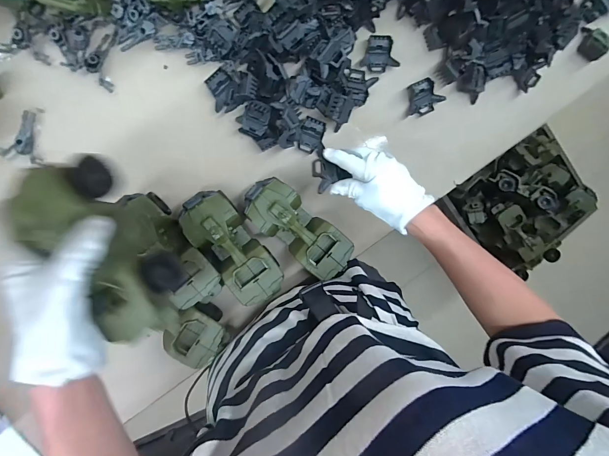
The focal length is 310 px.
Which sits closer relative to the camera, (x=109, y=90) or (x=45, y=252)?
(x=45, y=252)

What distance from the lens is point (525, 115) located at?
0.576 metres

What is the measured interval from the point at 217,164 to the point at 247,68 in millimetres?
159

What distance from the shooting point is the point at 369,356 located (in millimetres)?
249

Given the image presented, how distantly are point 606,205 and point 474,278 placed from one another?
176.5cm

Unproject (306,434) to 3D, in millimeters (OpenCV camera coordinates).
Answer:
(2, 143, 213)

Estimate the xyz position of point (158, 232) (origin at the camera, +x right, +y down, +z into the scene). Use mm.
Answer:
(-215, 6, 450)

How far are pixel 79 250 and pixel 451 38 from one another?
0.627 m

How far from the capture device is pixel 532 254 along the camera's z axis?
3.018 ft

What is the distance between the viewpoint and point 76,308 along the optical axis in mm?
260

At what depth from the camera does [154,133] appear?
50.0 centimetres

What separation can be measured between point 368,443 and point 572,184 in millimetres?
1163

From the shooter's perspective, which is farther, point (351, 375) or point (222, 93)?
point (222, 93)

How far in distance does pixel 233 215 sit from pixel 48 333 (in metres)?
0.252

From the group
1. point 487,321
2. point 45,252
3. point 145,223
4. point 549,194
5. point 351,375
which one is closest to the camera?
point 351,375

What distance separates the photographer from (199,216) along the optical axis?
0.442 m

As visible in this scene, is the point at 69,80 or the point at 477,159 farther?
the point at 477,159

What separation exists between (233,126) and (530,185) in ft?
2.937

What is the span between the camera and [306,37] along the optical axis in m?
0.475

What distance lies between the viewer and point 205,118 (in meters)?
0.504

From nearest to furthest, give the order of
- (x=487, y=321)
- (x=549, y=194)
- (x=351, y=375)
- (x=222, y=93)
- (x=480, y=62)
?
1. (x=351, y=375)
2. (x=487, y=321)
3. (x=222, y=93)
4. (x=480, y=62)
5. (x=549, y=194)

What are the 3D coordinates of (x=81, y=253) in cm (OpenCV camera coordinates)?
(-19.6, 2.3, 26.7)

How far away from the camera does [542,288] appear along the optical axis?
156.0cm
